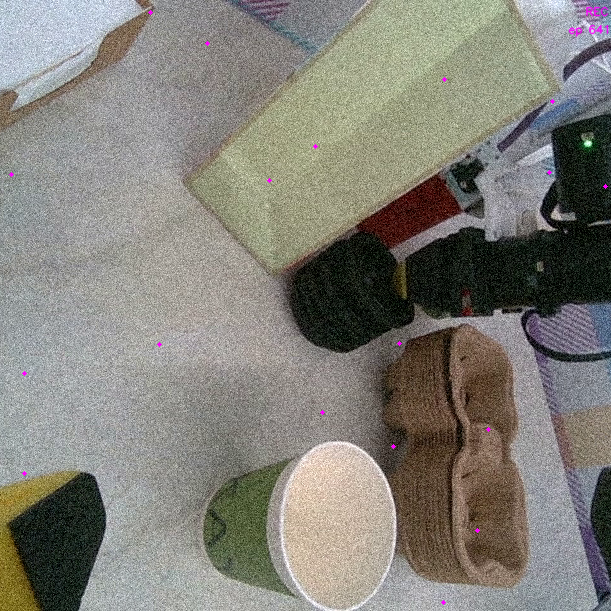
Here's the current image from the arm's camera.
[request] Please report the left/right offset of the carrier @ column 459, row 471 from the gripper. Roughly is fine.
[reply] right by 0.09 metres
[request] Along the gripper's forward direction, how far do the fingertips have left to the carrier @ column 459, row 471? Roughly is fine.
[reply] about 0.22 metres
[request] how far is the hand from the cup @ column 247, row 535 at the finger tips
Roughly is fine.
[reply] about 0.21 metres
